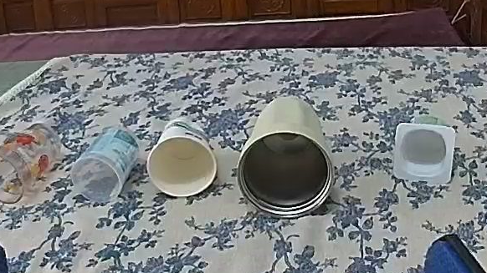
Query: The white paper cup located at <181, 159> is the target. Which way does the small white square cup located at <424, 152> have to move in the image to reach it, right or left?
Result: Left
Query: With respect to the white paper cup located at <181, 159>, is the cream metal-lined tumbler on the right or the left as seen in the photo?
Result: Right
Query: Fingers open to 5 inches. Is the white paper cup located at <181, 159> too wide for them? (yes/no)
Result: No
